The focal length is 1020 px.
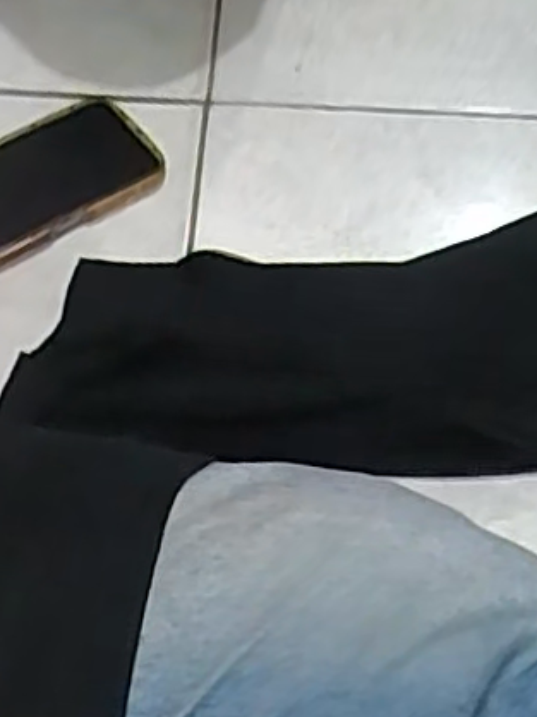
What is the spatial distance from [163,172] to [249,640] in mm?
372

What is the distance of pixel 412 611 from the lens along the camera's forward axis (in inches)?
12.21

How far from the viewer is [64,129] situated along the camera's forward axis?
62.5 cm

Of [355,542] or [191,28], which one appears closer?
[355,542]

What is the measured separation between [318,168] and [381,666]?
38.8cm

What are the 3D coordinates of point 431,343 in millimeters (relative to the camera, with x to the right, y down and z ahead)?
(88, -8, 549)

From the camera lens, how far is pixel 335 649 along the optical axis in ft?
0.99

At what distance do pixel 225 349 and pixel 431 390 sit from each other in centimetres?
11.1

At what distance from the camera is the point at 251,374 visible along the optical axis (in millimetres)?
540

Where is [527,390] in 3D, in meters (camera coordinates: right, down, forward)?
(0.136, 0.016, 0.530)

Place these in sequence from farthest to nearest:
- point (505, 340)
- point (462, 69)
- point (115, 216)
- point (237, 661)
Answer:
1. point (462, 69)
2. point (115, 216)
3. point (505, 340)
4. point (237, 661)

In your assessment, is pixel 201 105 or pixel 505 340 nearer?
pixel 505 340

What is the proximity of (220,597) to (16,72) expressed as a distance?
0.47 m

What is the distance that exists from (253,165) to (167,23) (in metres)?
0.14

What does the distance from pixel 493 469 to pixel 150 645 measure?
0.855 ft

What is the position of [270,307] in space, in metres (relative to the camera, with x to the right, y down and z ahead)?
(0.001, -0.028, 0.562)

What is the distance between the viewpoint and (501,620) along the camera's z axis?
31.4cm

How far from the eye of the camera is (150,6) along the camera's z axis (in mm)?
695

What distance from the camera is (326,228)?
60.3 centimetres

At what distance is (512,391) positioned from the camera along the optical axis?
0.53m

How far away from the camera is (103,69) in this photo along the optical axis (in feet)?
2.17

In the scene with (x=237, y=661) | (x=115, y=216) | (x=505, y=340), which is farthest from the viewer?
(x=115, y=216)
